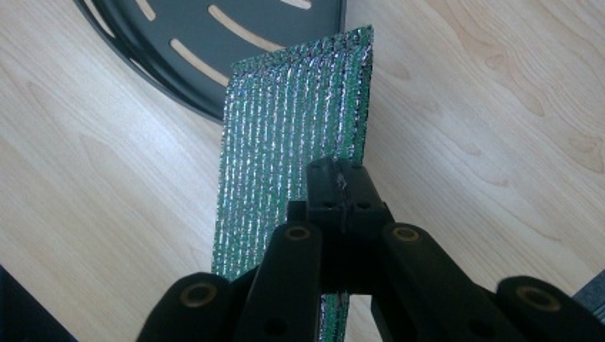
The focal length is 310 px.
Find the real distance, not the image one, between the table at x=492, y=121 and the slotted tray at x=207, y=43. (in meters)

0.235 m

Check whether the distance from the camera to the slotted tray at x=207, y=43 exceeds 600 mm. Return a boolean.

false

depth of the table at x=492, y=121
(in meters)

0.246 m

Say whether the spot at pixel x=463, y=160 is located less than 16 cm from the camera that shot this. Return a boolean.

false

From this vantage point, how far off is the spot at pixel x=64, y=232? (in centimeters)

25.6 cm

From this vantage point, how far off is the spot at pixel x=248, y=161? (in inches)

6.5 in

